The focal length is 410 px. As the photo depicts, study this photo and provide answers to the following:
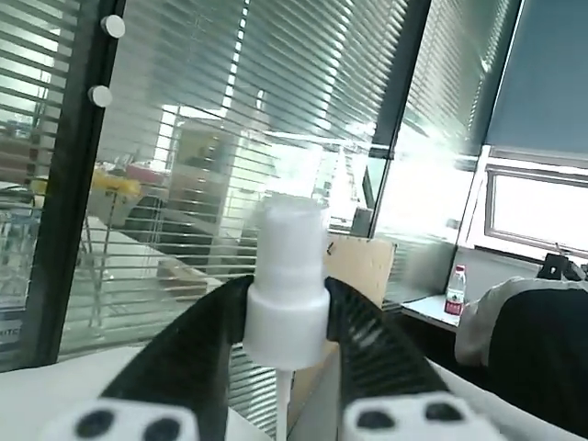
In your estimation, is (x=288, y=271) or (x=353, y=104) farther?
(x=353, y=104)

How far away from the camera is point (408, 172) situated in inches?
54.23

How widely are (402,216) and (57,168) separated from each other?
1097 millimetres

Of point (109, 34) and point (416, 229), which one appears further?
point (416, 229)

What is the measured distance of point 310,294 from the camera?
11.8 centimetres

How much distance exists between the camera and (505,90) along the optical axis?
1841mm

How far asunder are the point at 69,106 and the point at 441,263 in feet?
5.253

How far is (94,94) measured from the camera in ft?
1.908

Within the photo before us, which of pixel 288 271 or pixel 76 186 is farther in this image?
pixel 76 186

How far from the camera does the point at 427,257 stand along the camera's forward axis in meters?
1.695

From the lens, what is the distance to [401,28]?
1.122 m

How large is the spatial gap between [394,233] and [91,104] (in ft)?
3.473

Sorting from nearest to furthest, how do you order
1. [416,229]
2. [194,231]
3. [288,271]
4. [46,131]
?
[288,271], [46,131], [194,231], [416,229]

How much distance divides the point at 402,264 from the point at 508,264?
0.682 meters

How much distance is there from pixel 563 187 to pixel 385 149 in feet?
3.386

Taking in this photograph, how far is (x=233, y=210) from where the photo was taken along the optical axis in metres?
0.853

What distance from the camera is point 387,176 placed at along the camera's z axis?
1.282 metres

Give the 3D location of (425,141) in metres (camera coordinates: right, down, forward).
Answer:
(0.420, -0.271, 1.411)

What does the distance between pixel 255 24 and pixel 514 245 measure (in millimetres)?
1627

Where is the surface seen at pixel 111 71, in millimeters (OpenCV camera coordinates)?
(-275, -215, 599)

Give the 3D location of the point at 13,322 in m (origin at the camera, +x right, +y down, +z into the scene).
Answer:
(-0.419, 0.147, 0.600)

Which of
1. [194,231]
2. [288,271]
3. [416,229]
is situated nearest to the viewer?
[288,271]

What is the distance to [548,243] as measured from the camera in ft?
5.946
